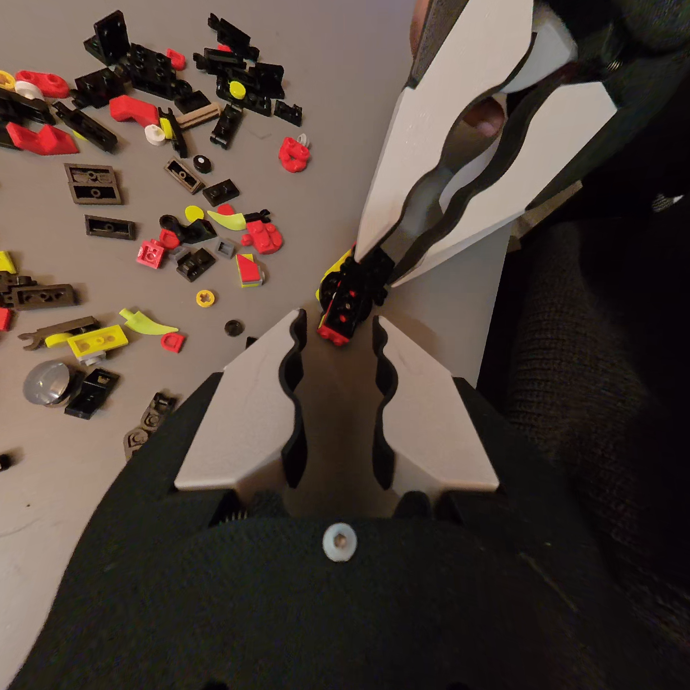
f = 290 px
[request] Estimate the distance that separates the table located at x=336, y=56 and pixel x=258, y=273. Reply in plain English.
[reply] Roughly 7.1 in.
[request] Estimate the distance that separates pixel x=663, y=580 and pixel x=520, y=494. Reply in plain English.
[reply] Roughly 5.0 in.
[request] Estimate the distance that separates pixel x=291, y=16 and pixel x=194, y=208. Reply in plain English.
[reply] Roughly 6.4 in.
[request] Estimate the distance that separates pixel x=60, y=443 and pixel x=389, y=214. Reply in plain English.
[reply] Roughly 6.0 in.
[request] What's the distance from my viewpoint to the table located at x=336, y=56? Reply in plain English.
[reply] It's 7.9 in away.
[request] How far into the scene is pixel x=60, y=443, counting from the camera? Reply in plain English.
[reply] Depth: 4.2 in.
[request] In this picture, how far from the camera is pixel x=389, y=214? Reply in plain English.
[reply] I'd estimate 4.8 in.
